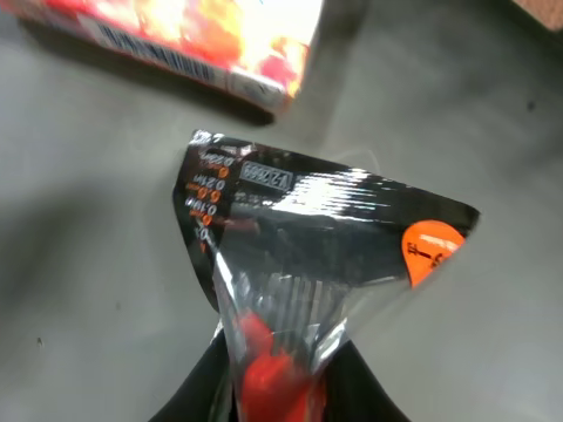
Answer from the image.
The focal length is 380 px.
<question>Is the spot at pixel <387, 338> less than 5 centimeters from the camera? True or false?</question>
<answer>False.</answer>
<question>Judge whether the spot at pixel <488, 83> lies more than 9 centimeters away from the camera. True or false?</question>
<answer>True.</answer>
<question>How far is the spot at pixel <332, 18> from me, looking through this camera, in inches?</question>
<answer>About 4.3 inches from the camera.</answer>
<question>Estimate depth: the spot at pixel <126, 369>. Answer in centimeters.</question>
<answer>The camera is 10.7 centimeters from the spot at pixel <126, 369>.</answer>
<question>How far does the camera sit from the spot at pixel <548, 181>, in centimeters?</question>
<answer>Somewhere near 12.7 centimeters.</answer>
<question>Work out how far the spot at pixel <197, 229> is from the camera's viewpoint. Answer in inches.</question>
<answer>Depth: 4.1 inches.</answer>
